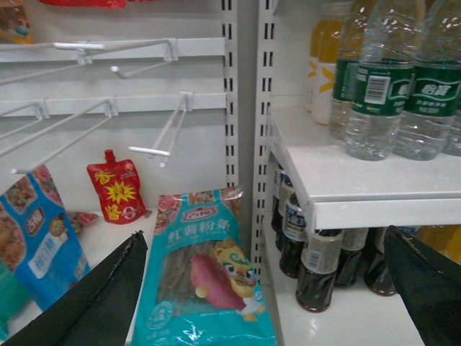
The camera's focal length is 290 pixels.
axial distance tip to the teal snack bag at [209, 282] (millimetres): 234
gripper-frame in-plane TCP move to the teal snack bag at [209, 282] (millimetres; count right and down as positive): -48, +298
